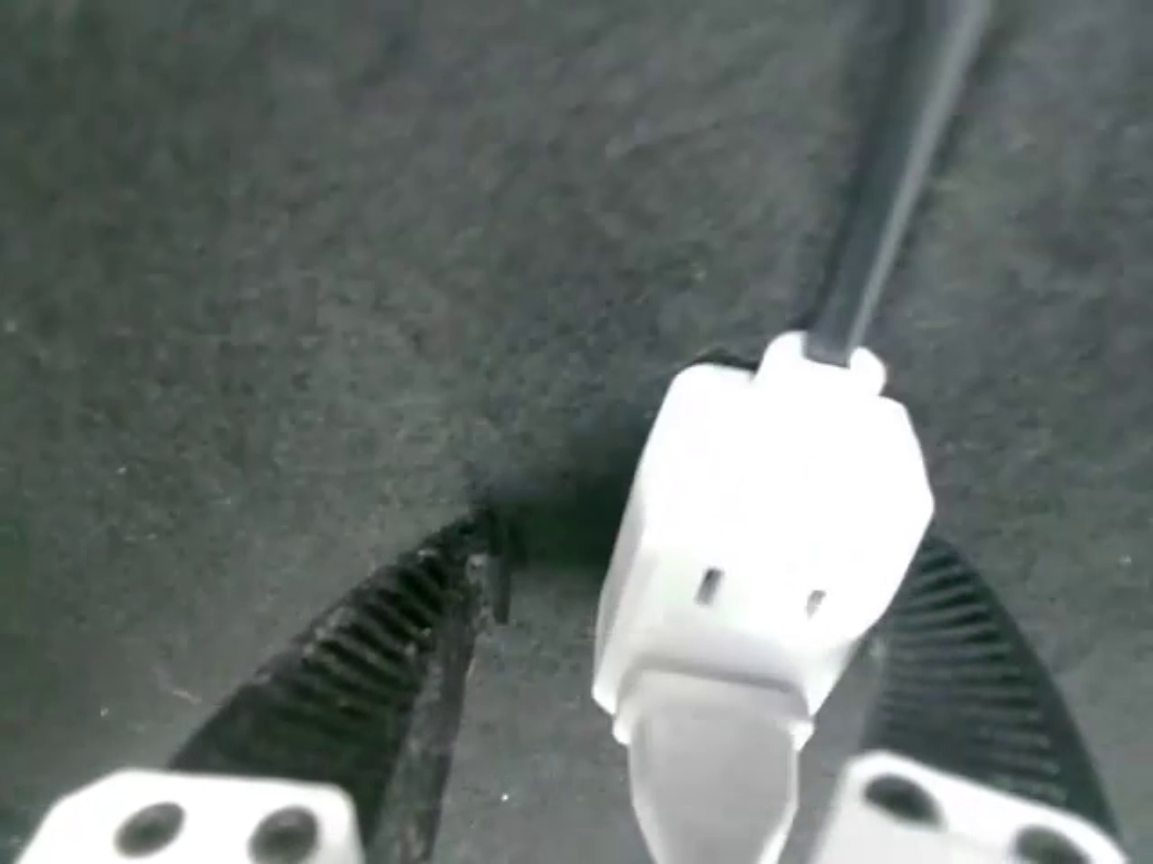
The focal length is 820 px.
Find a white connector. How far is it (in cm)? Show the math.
Location: (779, 513)
Endpoints: (616, 546), (856, 644)
Size in pixels = √((856 − 616)² + (644 − 546)²) = 259 px
Physical size ≈ 3.4 cm
Distance = focal length × physical size ÷ size in pixels = 820 × 3.4 ÷ 259 = 10.8 cm
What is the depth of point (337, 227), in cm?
9.0
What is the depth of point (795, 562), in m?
0.103
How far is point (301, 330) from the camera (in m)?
0.099
